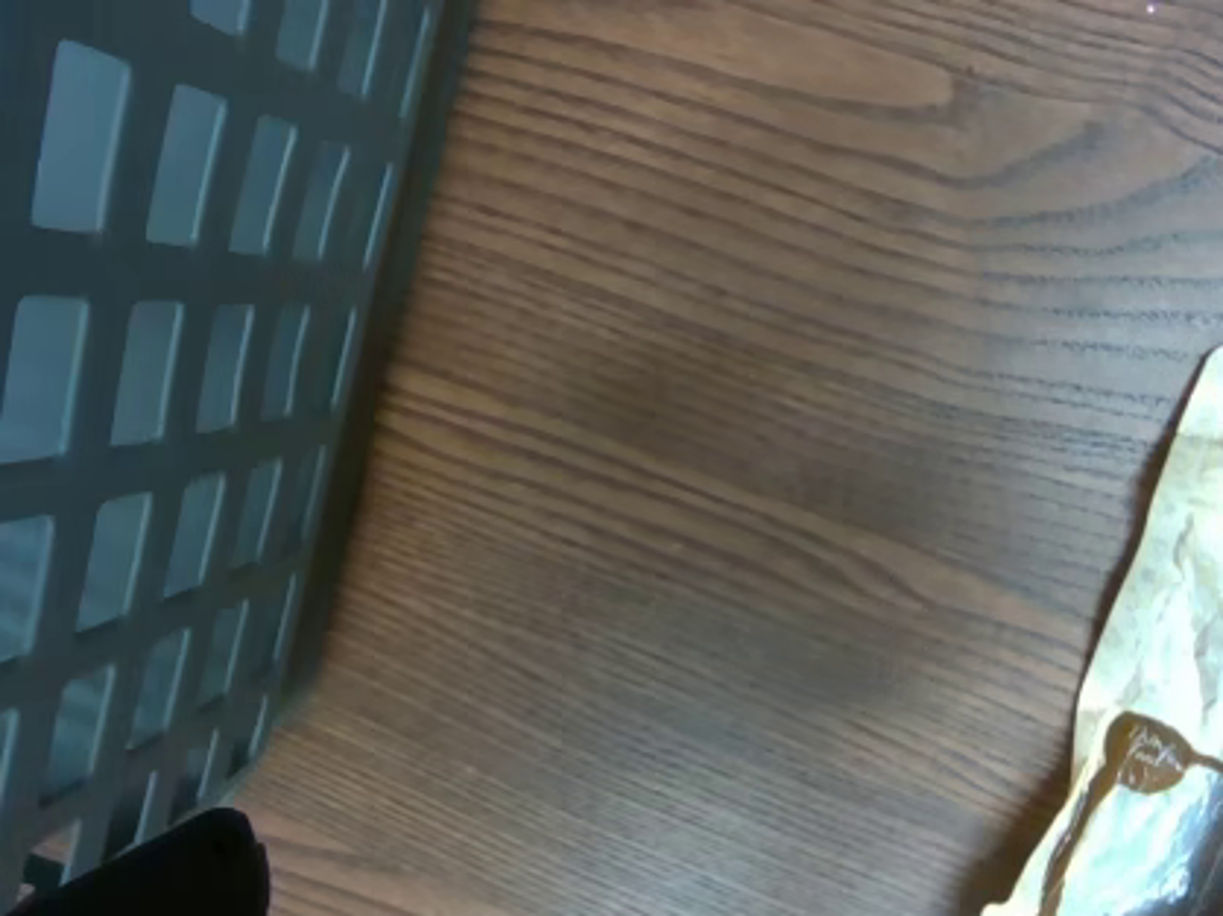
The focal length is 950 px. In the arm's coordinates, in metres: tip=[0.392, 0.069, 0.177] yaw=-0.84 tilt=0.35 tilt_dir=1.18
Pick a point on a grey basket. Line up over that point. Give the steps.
Grey basket: at (115, 174)
Spot straight below the gripper: (847, 555)
Gap right in the image: about -0.101 m
Gap up in the image: about 0.077 m
Image right, in the arm's axes = (cos(yaw), sin(yaw)) = (cos(-0.84), sin(-0.84)) = (0.667, -0.745)
Image up, in the arm's axes = (-sin(yaw), cos(yaw)) = (0.745, 0.667)
Move = gap right * image right + gap up * image up = -0.101 * (0.667, -0.745) + 0.077 * (0.745, 0.667) = (-0.010, 0.127) m
Target = tip + move = (0.392, 0.069) + (-0.010, 0.127) = (0.382, 0.196) m
Distance to move = sqrt((-0.010)^2 + 0.127^2) = 0.127 m
Lined up before moving (within 0.02 m)? 0.127 >= 0.02, so no
